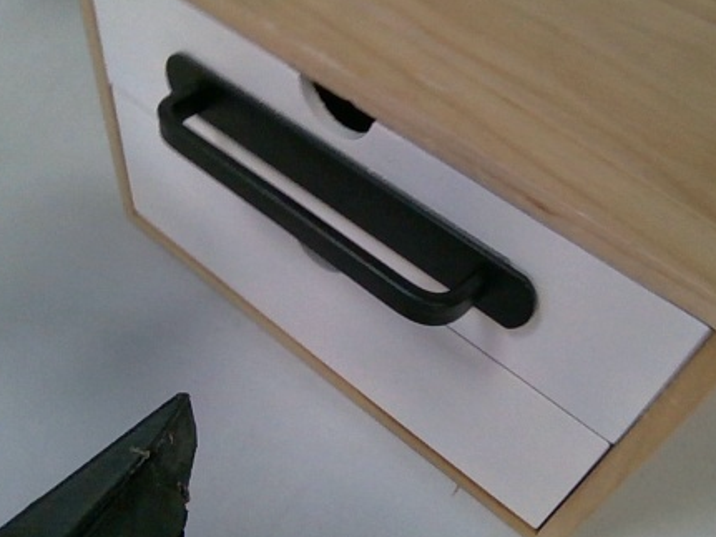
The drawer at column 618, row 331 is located fifteen centimetres from the end effector's fingertips.
